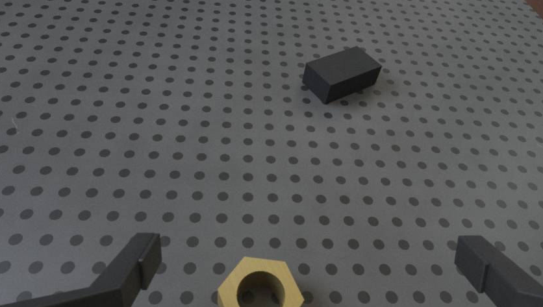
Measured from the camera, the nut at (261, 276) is 137mm away.
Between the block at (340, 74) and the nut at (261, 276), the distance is 124mm.
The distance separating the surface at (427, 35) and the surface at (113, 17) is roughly 221mm.
